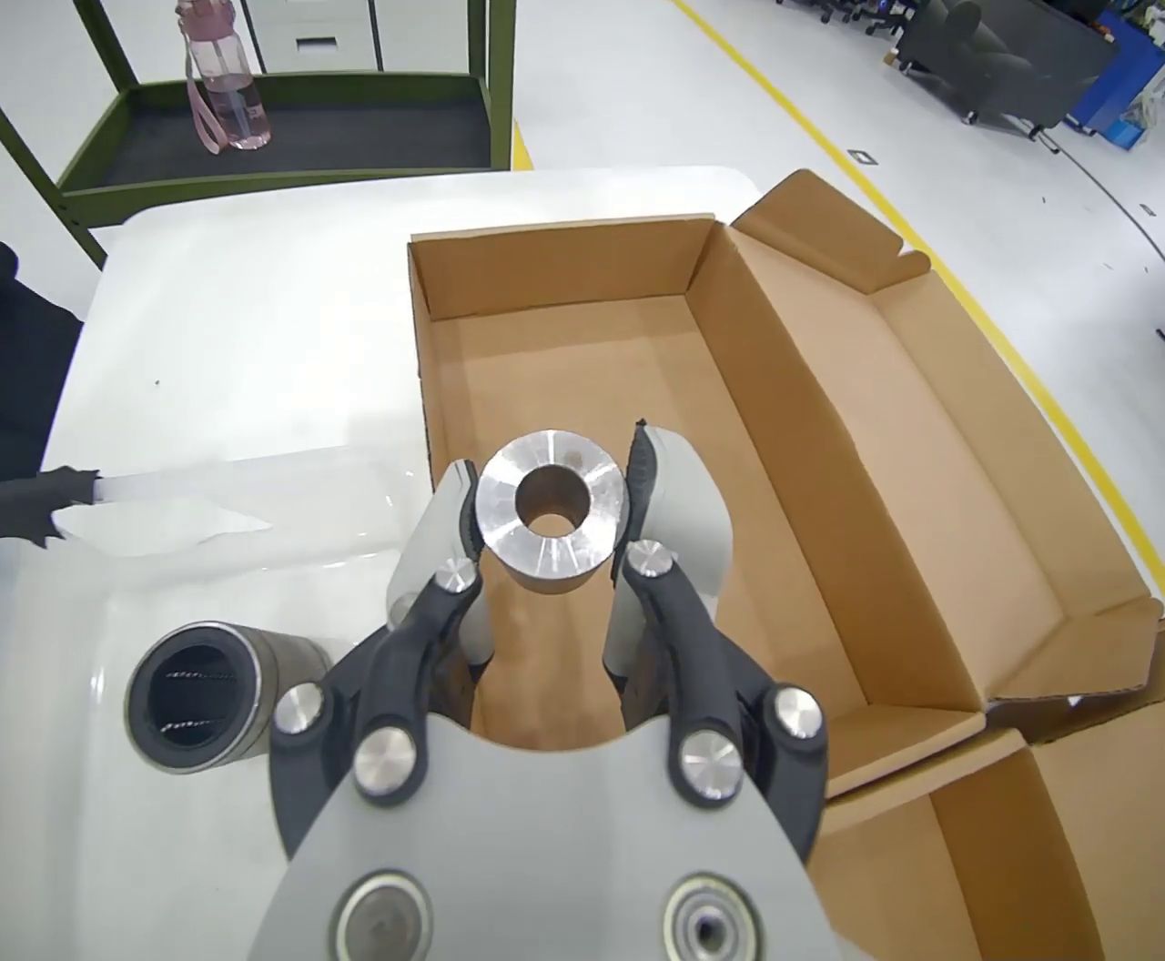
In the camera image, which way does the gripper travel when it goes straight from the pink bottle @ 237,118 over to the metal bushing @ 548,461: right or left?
Right.

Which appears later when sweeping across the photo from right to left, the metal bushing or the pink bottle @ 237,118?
The pink bottle.

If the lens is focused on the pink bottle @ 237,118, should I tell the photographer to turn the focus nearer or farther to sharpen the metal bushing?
Nearer.

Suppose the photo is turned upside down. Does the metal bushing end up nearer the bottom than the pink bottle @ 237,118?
No.

